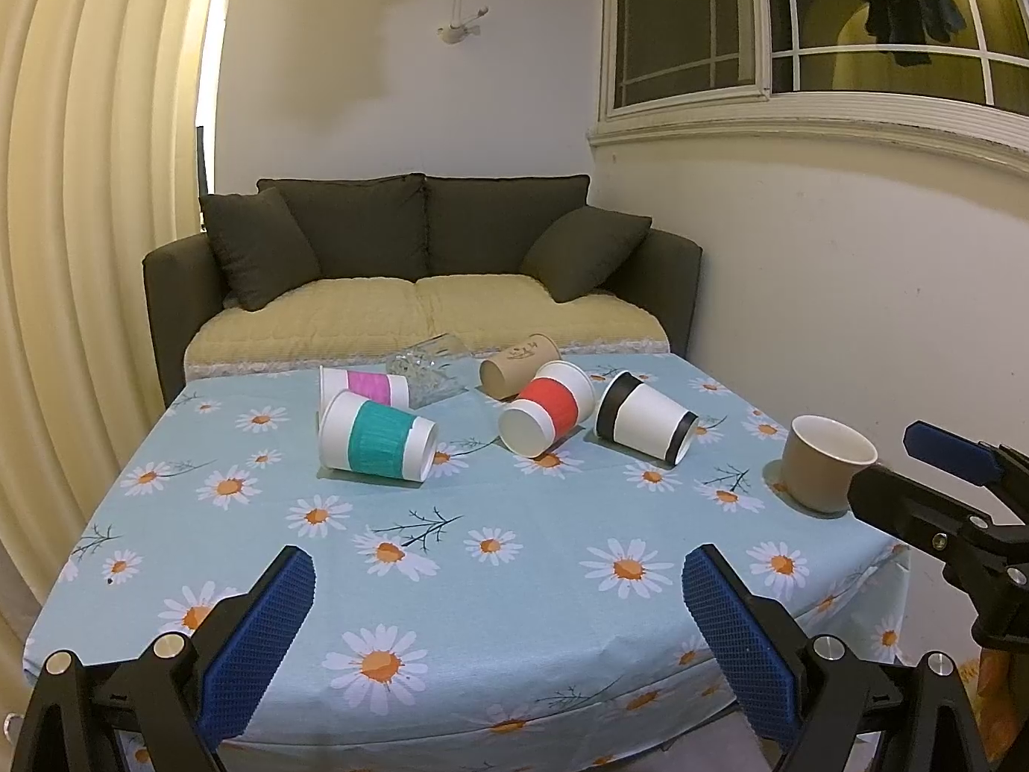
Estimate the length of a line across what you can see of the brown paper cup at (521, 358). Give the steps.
Real size ≈ 10.6 cm
Edges: (484, 392), (547, 336)
Size in pixels = √((547 − 484)² + (392 − 336)²) = 84 px
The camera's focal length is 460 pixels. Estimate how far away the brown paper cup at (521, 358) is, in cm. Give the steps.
Distance from the camera = focal length × real size / size in pixels = 460 × 10.6 / 84 = 58.0 cm
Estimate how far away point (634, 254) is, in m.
1.131
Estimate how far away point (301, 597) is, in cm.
10.0
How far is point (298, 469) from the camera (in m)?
0.403
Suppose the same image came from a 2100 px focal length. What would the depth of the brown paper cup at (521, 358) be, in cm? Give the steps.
Distance from the camera = focal length × real size / size in pixels = 2100 × 10.6 / 84 = 265.0 cm
